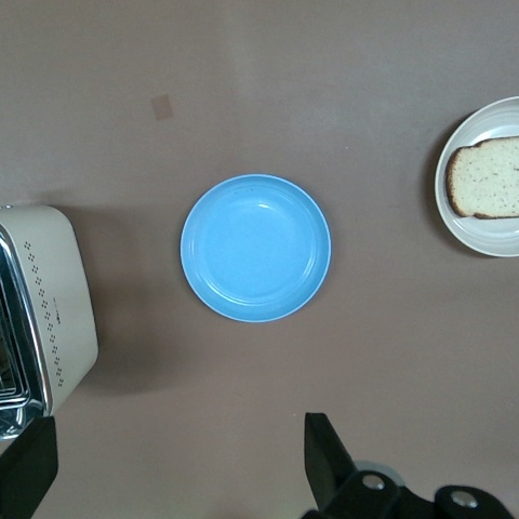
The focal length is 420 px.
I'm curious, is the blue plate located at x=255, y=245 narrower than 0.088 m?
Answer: No.
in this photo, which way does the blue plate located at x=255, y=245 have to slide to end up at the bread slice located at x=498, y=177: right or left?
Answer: right
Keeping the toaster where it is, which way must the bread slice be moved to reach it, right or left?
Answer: left
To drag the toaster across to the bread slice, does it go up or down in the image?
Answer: up
